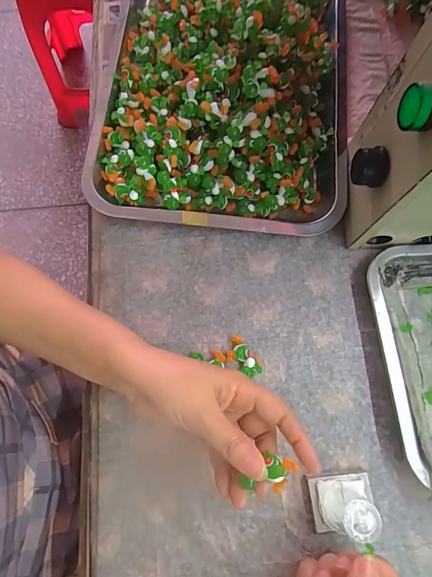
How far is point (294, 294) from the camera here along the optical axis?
347mm

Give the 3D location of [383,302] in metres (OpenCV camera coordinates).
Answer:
(0.153, 0.013, 0.331)

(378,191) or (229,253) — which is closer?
(378,191)

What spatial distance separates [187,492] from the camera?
0.29m

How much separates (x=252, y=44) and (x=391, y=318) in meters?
0.30

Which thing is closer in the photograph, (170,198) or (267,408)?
(267,408)

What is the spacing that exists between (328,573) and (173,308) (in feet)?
0.77

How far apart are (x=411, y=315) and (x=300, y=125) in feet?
0.70

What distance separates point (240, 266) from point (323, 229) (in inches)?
3.43

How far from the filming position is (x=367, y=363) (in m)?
0.33

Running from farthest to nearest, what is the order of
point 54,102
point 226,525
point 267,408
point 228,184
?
1. point 54,102
2. point 228,184
3. point 226,525
4. point 267,408

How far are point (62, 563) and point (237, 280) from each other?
341mm

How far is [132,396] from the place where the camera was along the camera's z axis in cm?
25.6

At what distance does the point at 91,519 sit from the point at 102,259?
0.23m

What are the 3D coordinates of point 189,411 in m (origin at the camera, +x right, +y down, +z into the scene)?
(-0.018, 0.084, 0.236)

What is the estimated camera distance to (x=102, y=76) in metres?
0.42

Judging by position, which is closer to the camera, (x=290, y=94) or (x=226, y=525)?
(x=226, y=525)

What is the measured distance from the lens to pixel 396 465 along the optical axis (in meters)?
0.31

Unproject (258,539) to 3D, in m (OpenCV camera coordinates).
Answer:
(0.034, 0.204, 0.287)

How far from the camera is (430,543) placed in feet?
0.96

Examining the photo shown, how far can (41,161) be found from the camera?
124.7 cm

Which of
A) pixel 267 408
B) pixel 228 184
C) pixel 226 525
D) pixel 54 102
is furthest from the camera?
pixel 54 102

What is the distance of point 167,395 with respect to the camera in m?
0.24
